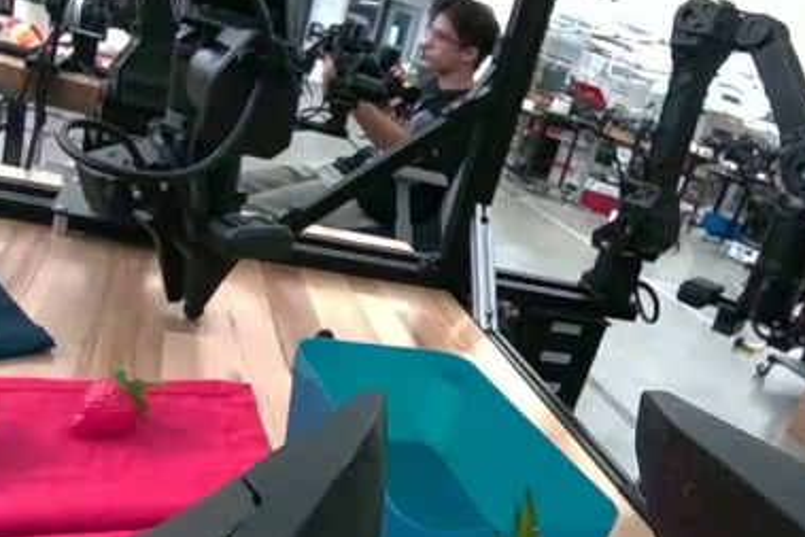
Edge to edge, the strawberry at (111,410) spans 1.4 in.
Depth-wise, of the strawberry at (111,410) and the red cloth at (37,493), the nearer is the red cloth.
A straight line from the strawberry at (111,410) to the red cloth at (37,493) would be 2.7 in long.
